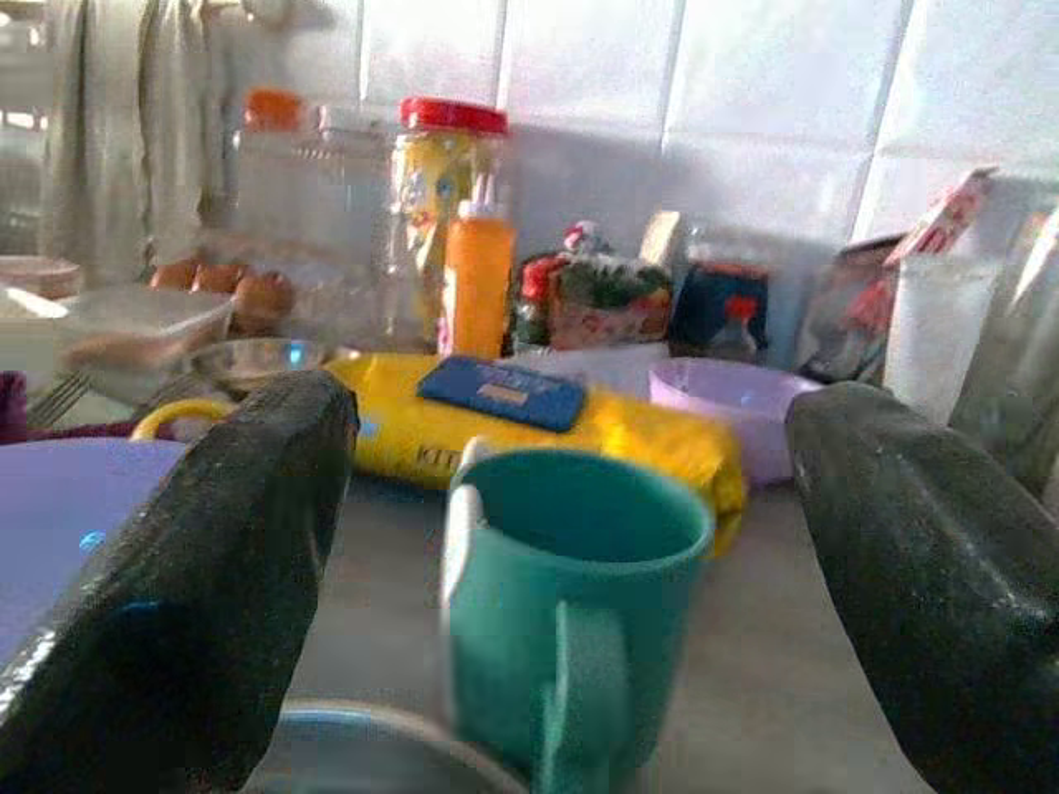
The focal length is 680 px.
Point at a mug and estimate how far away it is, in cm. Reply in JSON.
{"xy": [565, 637], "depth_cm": 16.9}
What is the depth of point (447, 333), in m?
0.526
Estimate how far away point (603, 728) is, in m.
0.164
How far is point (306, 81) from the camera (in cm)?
77.6
